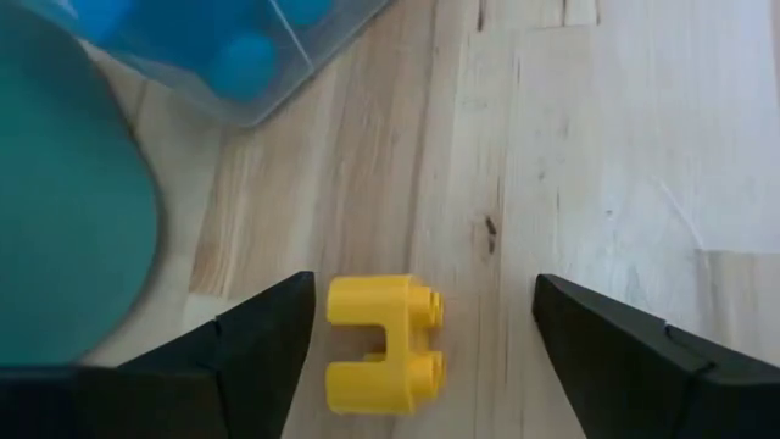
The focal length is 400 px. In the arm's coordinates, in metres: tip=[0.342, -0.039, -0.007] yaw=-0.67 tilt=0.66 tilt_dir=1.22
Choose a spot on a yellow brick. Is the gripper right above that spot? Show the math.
Yellow brick: at (382, 356)
Spot straight below the gripper: (428, 288)
Error right in the image ≈ -0.011 m
Error up in the image ≈ -0.017 m
Image right, in the arm's axes = (cos(yaw), sin(yaw)) = (cos(-0.67), sin(-0.67)) = (0.784, -0.621)
Image up, in the arm's axes = (-sin(yaw), cos(yaw)) = (0.621, 0.784)
Move = error right × image right + error up × image up = -0.011 × (0.784, -0.621) + (-0.017) × (0.621, 0.784) = (-0.019, -0.006) m
Goal = tip + move = (0.342, -0.039) + (-0.019, -0.006) = (0.323, -0.045) m
Length of the move = √((-0.019)² + (-0.006)²) = 0.01992 m
Lined up (within 0.02 m)? 0.01992 < 0.02, so yes
